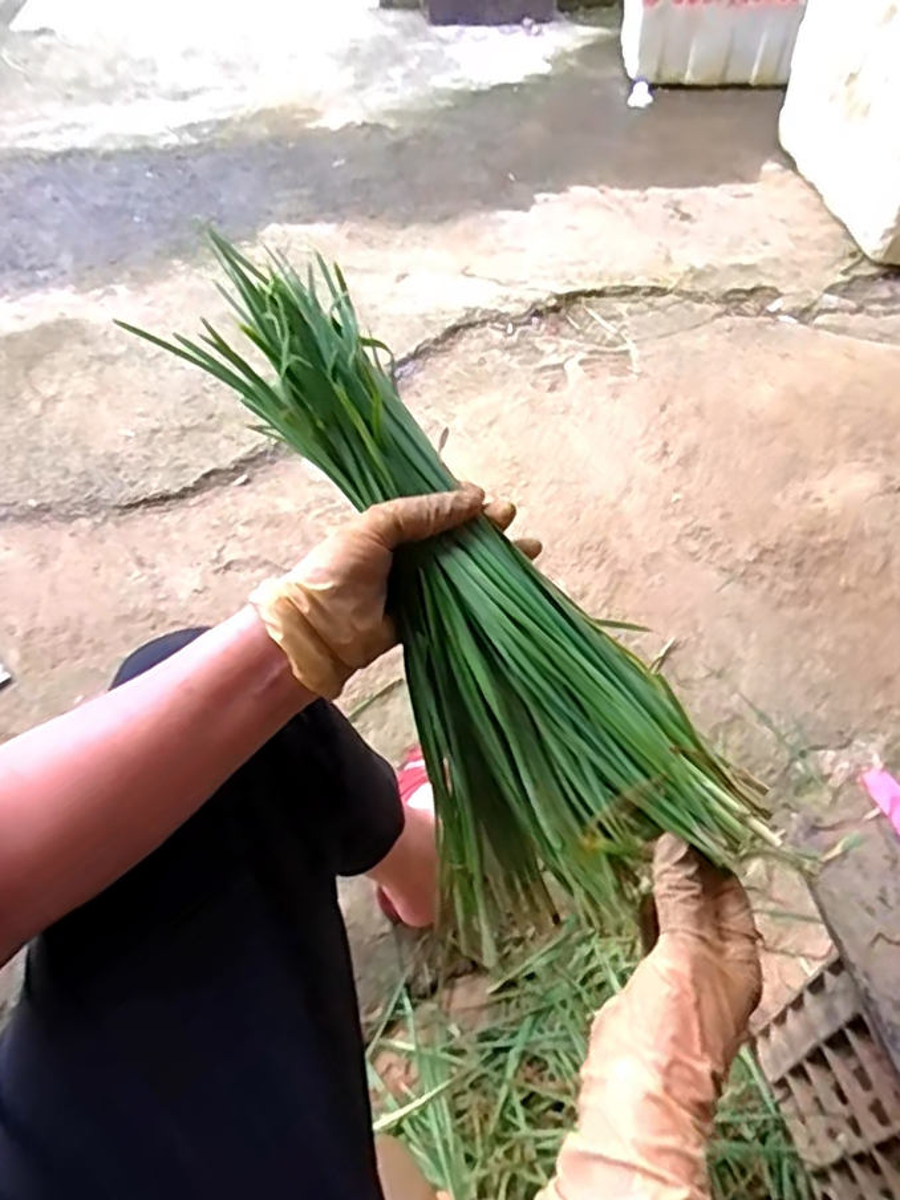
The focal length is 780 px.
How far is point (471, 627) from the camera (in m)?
0.351
